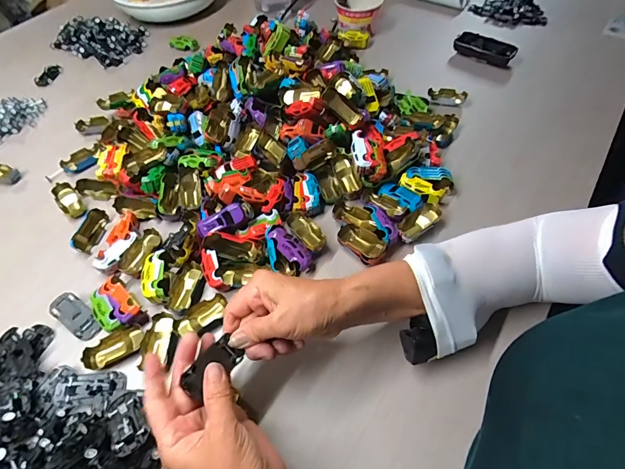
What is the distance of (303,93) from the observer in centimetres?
56.7

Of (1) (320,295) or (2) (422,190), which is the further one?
(2) (422,190)

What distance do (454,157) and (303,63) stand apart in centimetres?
28.5

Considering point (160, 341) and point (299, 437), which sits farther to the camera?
point (160, 341)

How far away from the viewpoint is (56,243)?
506 millimetres

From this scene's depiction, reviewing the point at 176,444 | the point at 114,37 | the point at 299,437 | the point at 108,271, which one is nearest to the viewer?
the point at 176,444

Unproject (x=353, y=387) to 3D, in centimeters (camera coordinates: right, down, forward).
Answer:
(4.4, 16.3, 39.7)

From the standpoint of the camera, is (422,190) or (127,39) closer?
(422,190)

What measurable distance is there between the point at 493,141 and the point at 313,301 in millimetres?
428

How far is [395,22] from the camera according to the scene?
76.6cm

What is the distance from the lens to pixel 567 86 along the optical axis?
0.670 m

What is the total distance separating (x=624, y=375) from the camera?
204 mm

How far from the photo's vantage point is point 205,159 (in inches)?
20.79

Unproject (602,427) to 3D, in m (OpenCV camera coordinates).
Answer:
(0.154, 0.102, 0.197)

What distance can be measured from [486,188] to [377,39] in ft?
1.284

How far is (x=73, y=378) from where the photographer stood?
38.7 centimetres

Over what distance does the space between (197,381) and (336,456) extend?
6.34 inches

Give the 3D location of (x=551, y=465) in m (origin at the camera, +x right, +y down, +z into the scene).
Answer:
(0.136, 0.131, 0.211)

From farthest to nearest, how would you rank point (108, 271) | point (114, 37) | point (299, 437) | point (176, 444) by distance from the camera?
point (114, 37) > point (108, 271) > point (299, 437) > point (176, 444)

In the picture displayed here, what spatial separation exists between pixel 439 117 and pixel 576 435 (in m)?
0.467

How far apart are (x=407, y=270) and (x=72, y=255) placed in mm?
429

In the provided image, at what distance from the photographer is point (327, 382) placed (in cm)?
40.0

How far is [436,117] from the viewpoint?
1.865 feet
